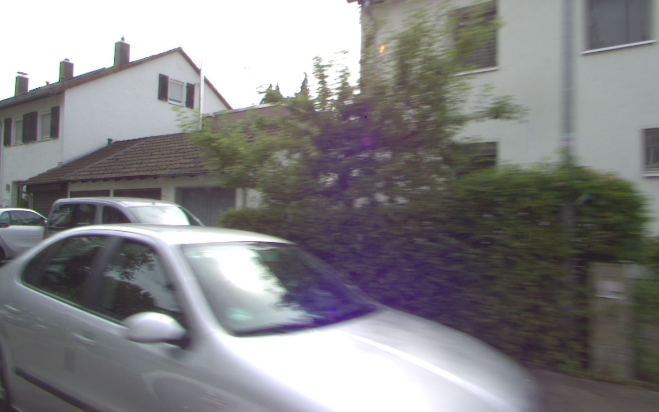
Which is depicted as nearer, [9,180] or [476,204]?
[476,204]

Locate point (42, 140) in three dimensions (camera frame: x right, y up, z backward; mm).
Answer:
(-12104, 2687, -18719)

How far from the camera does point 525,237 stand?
455 centimetres

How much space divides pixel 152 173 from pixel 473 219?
993cm

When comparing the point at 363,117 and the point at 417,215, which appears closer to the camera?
the point at 417,215

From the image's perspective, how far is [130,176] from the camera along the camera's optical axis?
1257 centimetres

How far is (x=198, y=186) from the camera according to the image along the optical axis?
11.5m

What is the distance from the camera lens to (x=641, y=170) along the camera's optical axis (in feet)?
22.3

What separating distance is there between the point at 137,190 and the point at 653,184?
12.5 meters

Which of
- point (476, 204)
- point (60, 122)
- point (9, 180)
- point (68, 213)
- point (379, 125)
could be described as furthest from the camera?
point (9, 180)

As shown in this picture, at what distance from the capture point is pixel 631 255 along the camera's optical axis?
12.2 feet

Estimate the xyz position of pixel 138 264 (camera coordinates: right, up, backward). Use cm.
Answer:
(-169, -49, -391)

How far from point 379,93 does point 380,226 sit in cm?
151

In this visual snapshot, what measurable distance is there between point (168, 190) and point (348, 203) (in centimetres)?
805

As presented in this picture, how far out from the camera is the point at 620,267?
12.5 feet

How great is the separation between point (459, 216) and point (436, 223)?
261mm

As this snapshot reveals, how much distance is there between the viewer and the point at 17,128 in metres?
20.1

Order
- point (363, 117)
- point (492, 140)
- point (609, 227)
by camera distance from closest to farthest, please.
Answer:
point (609, 227) < point (363, 117) < point (492, 140)

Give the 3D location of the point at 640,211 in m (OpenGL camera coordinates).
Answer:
(2.77, -0.05, -3.75)

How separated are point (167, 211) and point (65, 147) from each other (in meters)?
10.5

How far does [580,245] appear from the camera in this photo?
402cm

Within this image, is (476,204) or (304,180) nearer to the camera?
(476,204)

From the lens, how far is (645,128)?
6.76 metres
